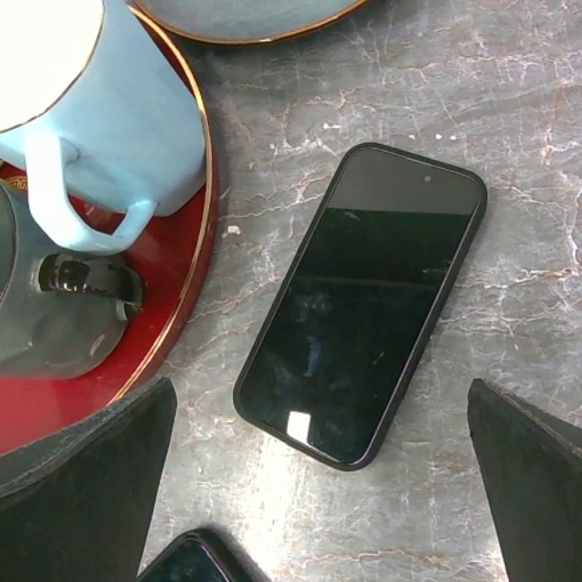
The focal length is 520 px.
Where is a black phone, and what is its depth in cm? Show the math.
Position in the image: (333, 358)
Endpoints: (294, 446), (423, 158)
Size in pixels = √((423 - 294)² + (446 - 158)²) = 316 px
Real size ≈ 14.9 cm
Depth = focal length × real size / size in pixels = 520 × 14.9 / 316 = 24.5 cm
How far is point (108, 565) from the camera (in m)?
0.105
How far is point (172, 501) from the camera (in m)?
0.261
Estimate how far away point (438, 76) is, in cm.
26.8
